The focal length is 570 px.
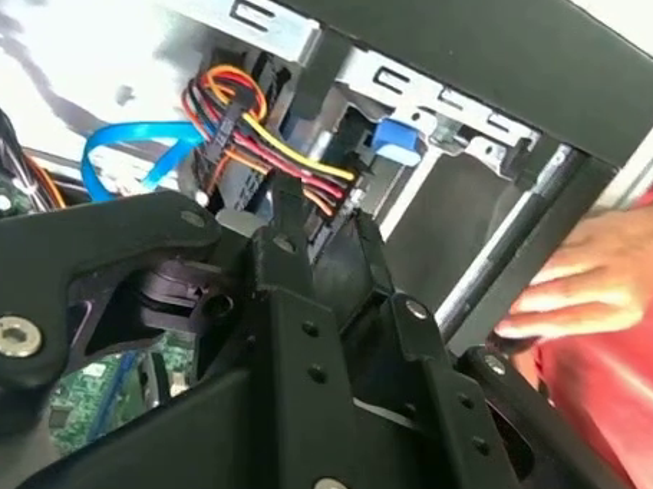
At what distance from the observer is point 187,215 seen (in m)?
0.11

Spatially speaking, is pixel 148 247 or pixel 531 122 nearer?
pixel 148 247

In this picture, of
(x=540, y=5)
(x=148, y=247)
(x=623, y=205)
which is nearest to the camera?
(x=148, y=247)

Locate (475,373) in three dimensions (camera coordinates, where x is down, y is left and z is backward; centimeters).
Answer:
(2.6, -3.0, -11.8)

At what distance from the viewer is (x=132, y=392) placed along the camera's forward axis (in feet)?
1.19

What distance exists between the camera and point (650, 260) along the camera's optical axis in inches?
18.56

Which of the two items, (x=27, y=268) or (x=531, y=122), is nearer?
(x=27, y=268)

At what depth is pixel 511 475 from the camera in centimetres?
8.2

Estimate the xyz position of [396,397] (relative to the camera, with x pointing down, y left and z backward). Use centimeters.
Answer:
(2.7, -1.2, -10.2)

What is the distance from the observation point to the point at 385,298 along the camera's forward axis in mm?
125

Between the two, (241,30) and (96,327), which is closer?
(96,327)

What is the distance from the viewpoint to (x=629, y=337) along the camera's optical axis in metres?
0.66

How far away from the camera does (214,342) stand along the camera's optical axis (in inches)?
4.49

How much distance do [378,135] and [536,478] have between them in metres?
0.12

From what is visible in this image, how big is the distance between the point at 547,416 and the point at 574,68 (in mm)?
123

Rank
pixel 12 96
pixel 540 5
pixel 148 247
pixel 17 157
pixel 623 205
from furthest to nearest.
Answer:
1. pixel 623 205
2. pixel 12 96
3. pixel 17 157
4. pixel 540 5
5. pixel 148 247

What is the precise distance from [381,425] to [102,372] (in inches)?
13.96

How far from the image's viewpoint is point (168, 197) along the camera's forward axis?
0.363ft

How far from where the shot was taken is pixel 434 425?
87 millimetres

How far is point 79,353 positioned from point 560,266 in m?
0.43

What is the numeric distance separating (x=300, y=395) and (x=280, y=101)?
0.605ft

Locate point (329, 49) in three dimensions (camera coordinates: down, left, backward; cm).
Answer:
(-5.4, -0.1, -16.0)

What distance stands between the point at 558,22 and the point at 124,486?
176 millimetres
